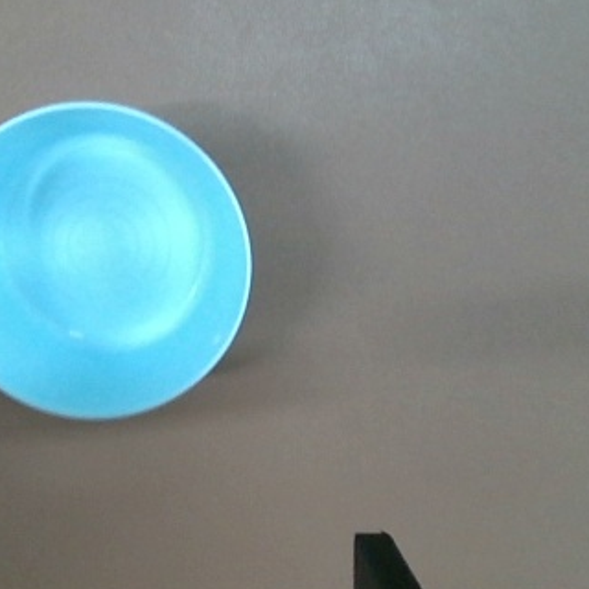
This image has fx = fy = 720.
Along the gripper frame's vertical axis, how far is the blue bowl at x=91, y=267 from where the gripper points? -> Up by 52 mm.
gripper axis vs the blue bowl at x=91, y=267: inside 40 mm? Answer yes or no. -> No.
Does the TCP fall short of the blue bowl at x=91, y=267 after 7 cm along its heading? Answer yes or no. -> Yes.
